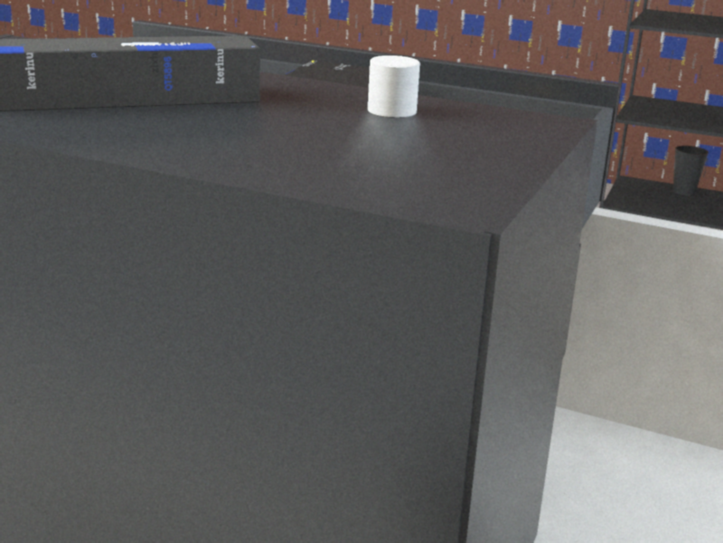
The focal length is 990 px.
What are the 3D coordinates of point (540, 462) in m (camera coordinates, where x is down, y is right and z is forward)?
(0.149, 0.141, 0.779)

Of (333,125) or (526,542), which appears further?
(526,542)

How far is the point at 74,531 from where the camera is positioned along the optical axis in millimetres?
689

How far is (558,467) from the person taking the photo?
3.080 feet

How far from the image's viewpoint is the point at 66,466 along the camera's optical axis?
2.192 feet

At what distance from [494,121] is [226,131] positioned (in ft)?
0.613

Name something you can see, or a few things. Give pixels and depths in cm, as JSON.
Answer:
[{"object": "cylinder", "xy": [393, 86], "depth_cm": 67.3}]

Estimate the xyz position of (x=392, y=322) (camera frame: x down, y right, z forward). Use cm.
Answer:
(2.7, 1.7, 52.5)

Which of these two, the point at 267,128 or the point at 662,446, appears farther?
the point at 662,446

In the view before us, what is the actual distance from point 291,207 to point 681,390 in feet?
1.940

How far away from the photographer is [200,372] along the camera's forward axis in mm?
591

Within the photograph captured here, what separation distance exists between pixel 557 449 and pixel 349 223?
532mm

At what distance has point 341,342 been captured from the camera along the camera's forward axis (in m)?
0.543

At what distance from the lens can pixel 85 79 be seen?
0.658 metres

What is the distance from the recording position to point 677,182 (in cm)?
234.7

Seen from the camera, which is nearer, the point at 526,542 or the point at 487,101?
the point at 526,542

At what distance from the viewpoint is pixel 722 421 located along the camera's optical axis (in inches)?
38.14

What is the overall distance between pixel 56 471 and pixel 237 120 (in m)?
0.267
